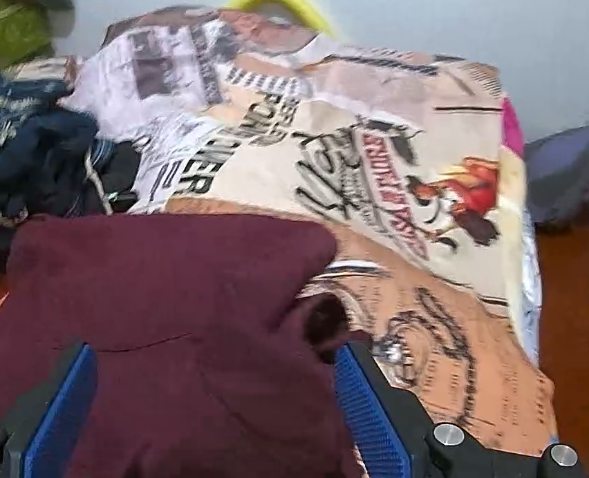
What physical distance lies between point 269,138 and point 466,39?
1098 mm

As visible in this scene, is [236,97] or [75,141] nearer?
[75,141]

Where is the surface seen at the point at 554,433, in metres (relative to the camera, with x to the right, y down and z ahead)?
(0.237, 0.163, 0.295)

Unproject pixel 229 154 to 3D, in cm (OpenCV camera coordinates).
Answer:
(-7.1, -9.5, 46.5)

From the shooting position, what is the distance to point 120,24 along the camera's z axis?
0.692m

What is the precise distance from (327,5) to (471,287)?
1190 millimetres

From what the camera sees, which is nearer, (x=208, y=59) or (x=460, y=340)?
(x=460, y=340)

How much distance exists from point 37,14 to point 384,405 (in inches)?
76.74

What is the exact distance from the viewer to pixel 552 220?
47.67 inches

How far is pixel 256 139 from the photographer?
1.687 ft

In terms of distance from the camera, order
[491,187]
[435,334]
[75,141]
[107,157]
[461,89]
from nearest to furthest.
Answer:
[435,334], [75,141], [107,157], [491,187], [461,89]

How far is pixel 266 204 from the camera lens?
0.405 meters

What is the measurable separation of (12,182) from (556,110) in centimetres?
165.2

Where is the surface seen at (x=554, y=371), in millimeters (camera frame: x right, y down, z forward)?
(694, 331, 924)

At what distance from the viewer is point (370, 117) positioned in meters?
0.649

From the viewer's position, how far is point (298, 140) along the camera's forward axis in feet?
1.893

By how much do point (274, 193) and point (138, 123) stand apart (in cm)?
28.6

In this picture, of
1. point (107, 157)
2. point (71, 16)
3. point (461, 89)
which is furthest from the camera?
point (71, 16)

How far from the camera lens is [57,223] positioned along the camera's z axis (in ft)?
0.968

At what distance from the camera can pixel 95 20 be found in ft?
4.812

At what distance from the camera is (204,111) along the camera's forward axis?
609 millimetres

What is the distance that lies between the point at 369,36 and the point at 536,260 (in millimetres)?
1015

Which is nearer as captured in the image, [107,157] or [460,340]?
[460,340]
